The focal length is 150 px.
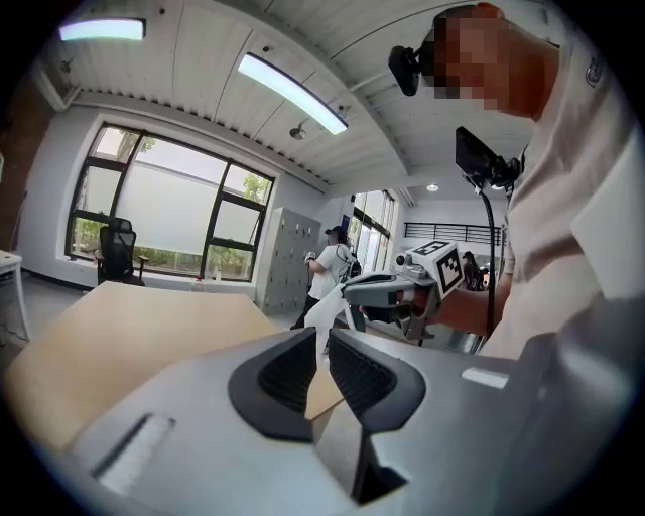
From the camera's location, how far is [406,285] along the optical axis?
190 millimetres

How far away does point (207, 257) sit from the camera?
2.448 m

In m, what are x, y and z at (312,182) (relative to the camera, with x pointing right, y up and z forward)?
(-0.198, 1.700, 3.364)

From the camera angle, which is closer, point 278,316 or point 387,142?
point 387,142

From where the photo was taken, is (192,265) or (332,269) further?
(192,265)

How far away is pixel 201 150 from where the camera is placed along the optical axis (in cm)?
201.7

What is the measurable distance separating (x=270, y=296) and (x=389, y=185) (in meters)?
2.959

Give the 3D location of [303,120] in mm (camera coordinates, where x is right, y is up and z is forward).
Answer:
(-247, 1912, 1727)

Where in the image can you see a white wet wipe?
[319,317]

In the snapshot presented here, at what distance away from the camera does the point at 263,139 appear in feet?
7.328

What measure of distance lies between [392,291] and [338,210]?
4.249 meters

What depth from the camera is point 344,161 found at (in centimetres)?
261.6

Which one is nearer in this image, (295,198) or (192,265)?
(192,265)

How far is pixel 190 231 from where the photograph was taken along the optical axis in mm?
2236

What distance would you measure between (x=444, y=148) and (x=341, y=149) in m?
1.633

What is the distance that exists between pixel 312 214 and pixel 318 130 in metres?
1.922

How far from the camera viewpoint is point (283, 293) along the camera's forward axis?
2765 millimetres

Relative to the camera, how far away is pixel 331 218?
159.25 inches
